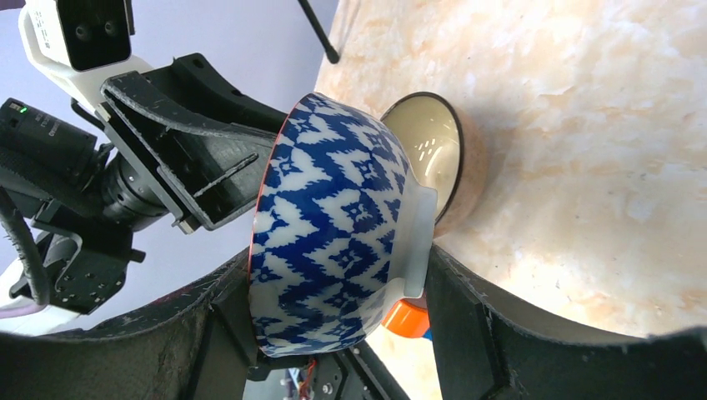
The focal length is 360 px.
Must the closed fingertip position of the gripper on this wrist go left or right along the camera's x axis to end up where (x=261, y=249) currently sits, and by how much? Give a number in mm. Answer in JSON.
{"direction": "left", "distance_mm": 24}

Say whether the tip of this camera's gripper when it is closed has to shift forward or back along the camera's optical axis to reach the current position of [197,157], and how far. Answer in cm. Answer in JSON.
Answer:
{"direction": "forward", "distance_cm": 6.5}

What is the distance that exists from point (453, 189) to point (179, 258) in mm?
621

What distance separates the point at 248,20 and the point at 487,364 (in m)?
0.665

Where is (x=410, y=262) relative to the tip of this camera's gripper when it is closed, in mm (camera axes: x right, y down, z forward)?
(25, 2, -14)

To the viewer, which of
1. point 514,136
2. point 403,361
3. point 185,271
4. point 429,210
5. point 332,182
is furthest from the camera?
point 185,271

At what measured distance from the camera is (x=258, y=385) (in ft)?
2.085

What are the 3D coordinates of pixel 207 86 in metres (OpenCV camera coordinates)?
(-0.092, -0.073, 0.226)

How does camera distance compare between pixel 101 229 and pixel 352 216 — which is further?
pixel 101 229

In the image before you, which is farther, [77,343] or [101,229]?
[101,229]

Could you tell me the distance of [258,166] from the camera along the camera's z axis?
0.669 feet

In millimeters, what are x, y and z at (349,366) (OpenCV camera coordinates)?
(-5, 200, 439)

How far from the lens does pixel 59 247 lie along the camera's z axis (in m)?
0.279

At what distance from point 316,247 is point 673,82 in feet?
0.797

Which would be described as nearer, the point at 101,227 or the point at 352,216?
the point at 352,216

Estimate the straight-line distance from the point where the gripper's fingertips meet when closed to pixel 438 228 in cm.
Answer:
14.6

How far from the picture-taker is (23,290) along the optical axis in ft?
0.900

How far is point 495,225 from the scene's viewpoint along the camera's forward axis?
303mm

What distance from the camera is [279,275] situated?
0.111m

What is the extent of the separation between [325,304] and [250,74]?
2.001 ft

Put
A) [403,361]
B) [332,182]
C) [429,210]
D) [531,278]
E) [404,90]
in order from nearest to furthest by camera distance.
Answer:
1. [332,182]
2. [429,210]
3. [531,278]
4. [403,361]
5. [404,90]

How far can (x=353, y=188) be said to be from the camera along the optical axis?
0.382 feet

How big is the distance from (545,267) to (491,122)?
0.133 metres

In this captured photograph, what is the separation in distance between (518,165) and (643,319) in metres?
0.134

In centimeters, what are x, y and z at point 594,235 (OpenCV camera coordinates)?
(16.0, 2.2, 23.8)

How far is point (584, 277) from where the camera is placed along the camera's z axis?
0.240 m

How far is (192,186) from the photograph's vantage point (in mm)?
212
